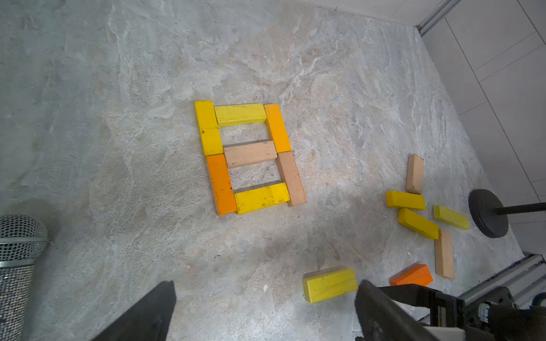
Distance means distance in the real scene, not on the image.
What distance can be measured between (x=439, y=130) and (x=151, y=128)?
0.681 metres

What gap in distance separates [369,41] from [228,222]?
1.932 feet

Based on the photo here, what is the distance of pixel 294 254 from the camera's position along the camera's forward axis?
30.3 cm

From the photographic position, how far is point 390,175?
41.4cm

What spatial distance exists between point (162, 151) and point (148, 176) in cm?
4.0

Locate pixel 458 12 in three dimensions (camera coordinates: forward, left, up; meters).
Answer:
(0.585, -0.592, 0.478)

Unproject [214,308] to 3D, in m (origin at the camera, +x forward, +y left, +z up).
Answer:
(0.250, 0.066, -0.159)

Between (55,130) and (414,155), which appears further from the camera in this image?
(414,155)

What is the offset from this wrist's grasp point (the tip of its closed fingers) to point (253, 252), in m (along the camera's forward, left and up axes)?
(0.190, 0.017, -0.053)

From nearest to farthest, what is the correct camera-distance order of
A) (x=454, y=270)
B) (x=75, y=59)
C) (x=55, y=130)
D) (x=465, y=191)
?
(x=55, y=130), (x=75, y=59), (x=454, y=270), (x=465, y=191)

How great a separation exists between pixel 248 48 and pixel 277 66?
0.221 feet

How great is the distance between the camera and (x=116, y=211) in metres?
0.246

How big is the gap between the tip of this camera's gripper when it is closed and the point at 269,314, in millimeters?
216

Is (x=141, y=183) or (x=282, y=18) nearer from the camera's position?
(x=141, y=183)

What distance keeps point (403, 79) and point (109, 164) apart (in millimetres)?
692

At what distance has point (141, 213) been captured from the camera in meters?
0.254

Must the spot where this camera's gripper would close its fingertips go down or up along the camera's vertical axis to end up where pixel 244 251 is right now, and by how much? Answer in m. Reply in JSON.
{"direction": "down", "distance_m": 0.050}

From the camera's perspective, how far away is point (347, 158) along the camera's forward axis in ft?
1.278

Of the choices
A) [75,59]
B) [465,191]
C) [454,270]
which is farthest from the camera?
[465,191]

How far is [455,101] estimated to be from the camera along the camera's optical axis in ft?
2.021

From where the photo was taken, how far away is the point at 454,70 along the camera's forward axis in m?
0.607

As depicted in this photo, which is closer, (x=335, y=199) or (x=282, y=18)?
(x=335, y=199)

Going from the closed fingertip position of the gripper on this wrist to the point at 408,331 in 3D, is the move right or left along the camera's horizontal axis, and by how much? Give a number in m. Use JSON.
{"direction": "right", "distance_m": 0.048}

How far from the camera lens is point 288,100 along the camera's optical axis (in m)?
0.384

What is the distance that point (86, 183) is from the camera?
0.800 feet

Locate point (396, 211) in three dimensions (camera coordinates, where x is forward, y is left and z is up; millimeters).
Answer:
(392, -271, -64)

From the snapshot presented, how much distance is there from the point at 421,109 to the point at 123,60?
68.1 cm
